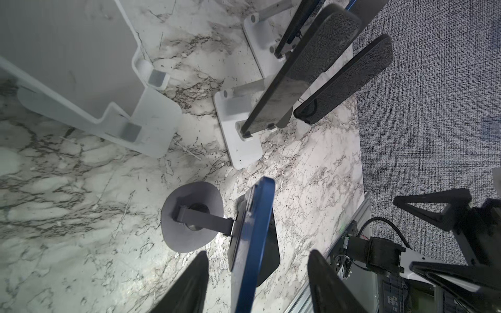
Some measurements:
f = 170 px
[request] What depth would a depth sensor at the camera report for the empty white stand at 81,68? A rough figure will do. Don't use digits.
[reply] nine centimetres
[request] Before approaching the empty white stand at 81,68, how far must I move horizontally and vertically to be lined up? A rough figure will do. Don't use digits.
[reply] left by nine centimetres, up by nine centimetres
